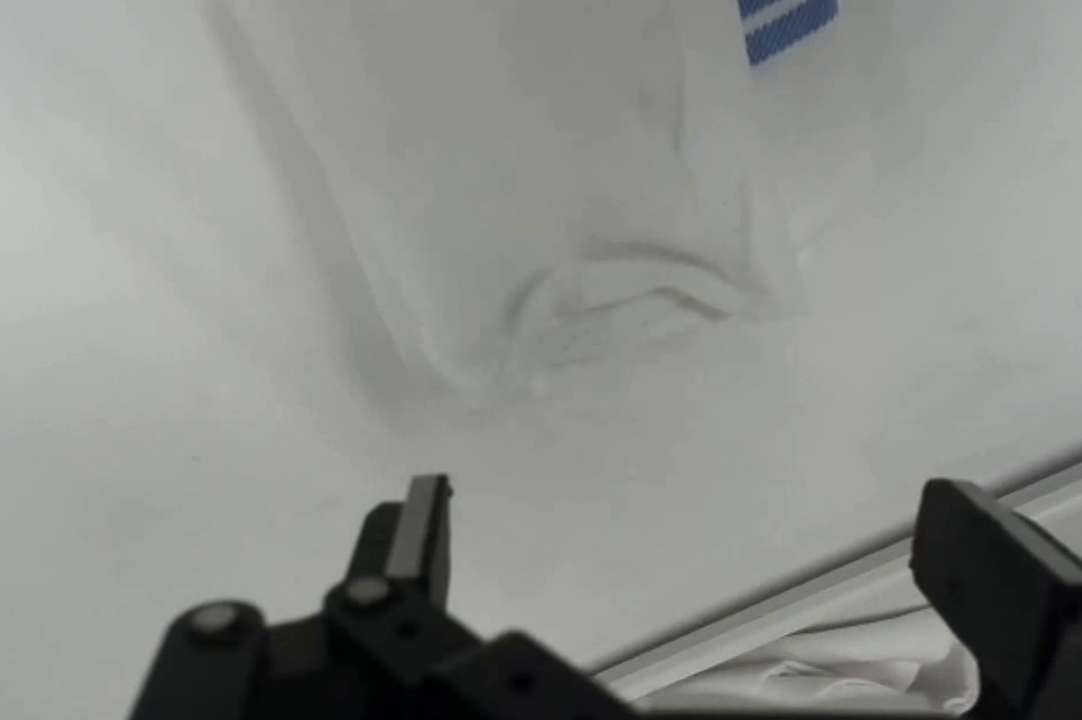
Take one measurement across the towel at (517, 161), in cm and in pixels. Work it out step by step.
Real span ≈ 15.6 cm
Endpoints: (334, 203), (751, 108)
Span in pixels = √((751 - 334)² + (203 - 108)²) = 428 px
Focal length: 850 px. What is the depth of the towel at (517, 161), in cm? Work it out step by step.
Distance from the camera = focal length · real span / span in pixels = 850 · 15.6 / 428 = 31.0 cm
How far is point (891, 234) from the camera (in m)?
0.34
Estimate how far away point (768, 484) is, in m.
0.42
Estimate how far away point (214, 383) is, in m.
0.37
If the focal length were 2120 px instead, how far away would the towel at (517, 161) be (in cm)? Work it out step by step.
Distance from the camera = focal length · real span / span in pixels = 2120 · 15.6 / 428 = 77.3 cm
